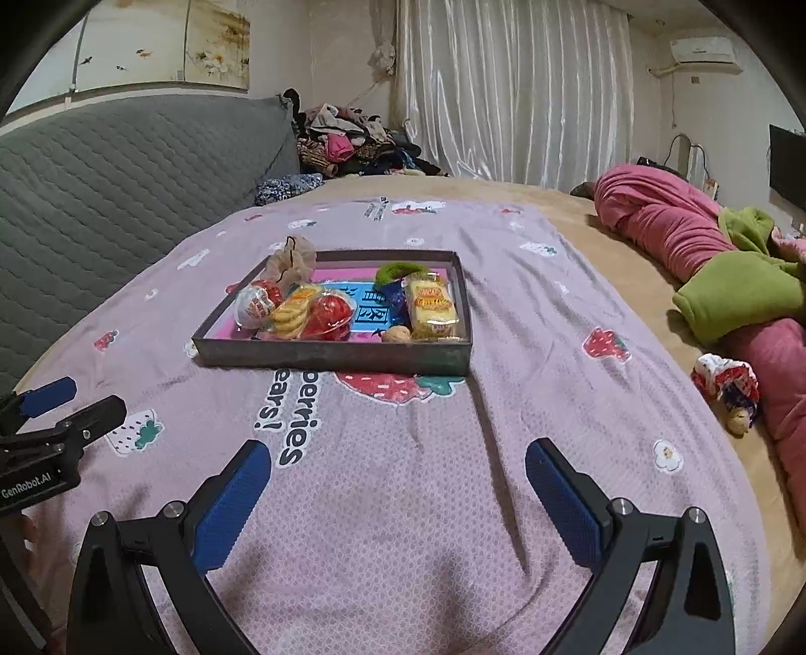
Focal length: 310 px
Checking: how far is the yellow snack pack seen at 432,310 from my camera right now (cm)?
Maybe 28.2cm.
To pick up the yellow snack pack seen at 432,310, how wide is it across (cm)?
The yellow snack pack seen at 432,310: about 4.4cm.
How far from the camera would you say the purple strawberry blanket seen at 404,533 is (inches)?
Estimated at 6.3in.
